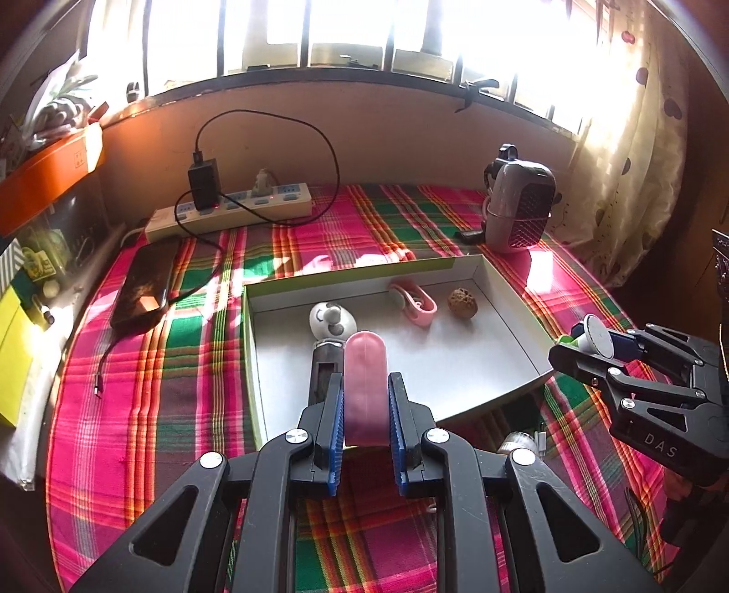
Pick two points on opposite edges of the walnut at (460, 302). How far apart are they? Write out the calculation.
Physical size: about 3.0 cm
Opposite edges: (451, 293), (474, 315)
Size in the image = sqrt((474 - 451)^2 + (315 - 293)^2) = 32 px
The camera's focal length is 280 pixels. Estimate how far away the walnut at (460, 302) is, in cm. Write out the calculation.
Distance = focal length * physical size / size in the image = 280 * 3.0 / 32 = 26.2 cm
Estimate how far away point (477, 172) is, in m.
0.516
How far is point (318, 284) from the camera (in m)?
0.242
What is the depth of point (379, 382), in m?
0.108
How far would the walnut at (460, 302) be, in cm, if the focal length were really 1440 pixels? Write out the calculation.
Distance = focal length * physical size / size in the image = 1440 * 3.0 / 32 = 135.0 cm
